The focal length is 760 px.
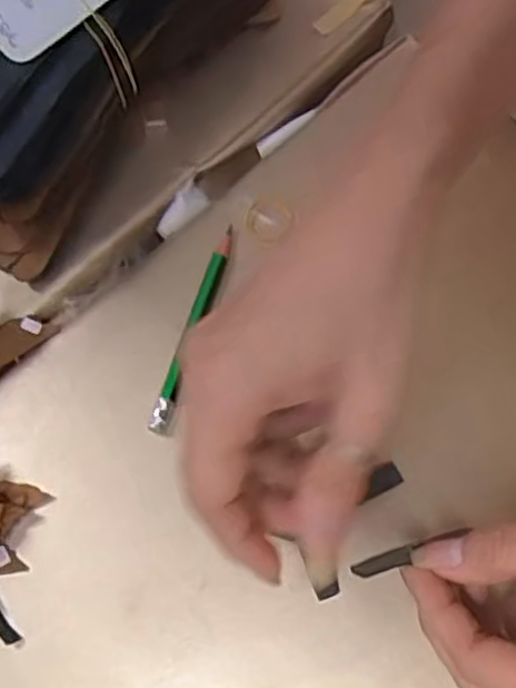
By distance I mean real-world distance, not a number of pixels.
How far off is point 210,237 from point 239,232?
0.01 meters

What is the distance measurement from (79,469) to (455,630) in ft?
0.59

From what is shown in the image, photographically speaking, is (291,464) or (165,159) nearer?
(291,464)

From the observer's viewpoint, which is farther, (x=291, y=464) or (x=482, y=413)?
(x=482, y=413)

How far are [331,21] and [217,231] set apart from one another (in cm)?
13.0

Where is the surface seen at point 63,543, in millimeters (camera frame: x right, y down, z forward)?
(-83, 87, 329)

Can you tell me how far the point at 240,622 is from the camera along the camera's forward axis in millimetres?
306

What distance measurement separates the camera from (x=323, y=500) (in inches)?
9.59

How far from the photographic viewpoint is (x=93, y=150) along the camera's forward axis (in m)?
0.37

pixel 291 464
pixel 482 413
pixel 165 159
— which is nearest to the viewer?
pixel 291 464

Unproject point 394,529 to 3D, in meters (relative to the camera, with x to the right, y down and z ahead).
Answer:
(0.058, 0.078, 0.309)

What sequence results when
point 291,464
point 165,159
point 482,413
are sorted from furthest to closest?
point 165,159 > point 482,413 > point 291,464

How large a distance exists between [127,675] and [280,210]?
0.721 ft

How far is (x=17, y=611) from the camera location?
31.9 centimetres

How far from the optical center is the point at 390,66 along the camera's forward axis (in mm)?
400

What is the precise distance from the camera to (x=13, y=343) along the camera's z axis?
1.199ft

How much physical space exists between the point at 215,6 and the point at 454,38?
153 mm

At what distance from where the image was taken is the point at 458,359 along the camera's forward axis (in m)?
0.33

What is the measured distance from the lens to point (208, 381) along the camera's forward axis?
23.4 centimetres

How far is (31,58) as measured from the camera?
1.129ft

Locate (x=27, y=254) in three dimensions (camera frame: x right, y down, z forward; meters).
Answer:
(-0.104, -0.039, 0.368)

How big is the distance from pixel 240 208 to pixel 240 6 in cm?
10.7
